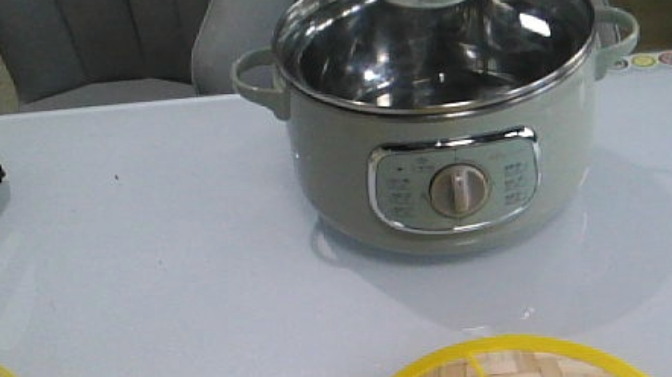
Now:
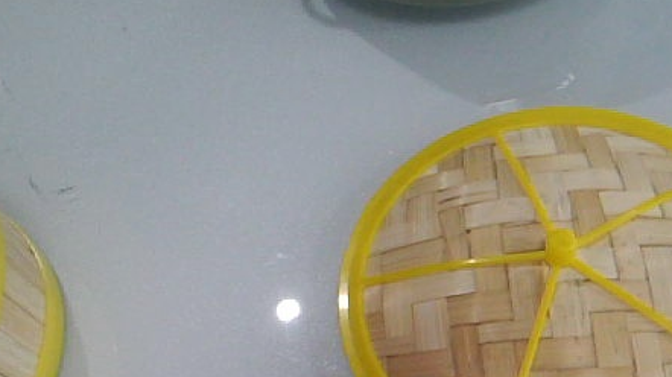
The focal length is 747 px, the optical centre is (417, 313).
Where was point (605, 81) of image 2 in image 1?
[558, 315]
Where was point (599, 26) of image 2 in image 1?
[552, 272]
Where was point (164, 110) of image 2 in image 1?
[188, 328]
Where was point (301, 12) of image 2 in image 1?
[309, 253]
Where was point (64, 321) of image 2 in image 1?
out of view
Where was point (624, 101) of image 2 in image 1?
[573, 331]
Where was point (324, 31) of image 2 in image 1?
[327, 268]
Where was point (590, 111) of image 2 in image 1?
[545, 339]
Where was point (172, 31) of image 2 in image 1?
[200, 265]
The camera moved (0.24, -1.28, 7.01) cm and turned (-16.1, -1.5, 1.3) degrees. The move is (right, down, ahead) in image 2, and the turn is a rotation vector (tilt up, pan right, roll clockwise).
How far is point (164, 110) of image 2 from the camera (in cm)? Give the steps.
In image 1: (188, 328)
Lens distortion: small
Corrected for the turn = (188, 328) rotated by (16.1, 1.5, -1.3) degrees = (200, 120)
Shift in x = 200 - 164 = 36 px
Pixels from centre = 200 - 417 = -217 px
Depth = (focal length * move right - pixels from centre * move ahead) / shift = (747 * 0.24 - (-217) * 7.01) / 36 = (179.28 - (-1521.17)) / 36 = 1700.45 / 36 = 47.2 cm
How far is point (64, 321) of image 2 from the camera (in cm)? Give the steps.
In image 1: out of view, so can't triangulate
Depth by eye ≈ 41.0 cm
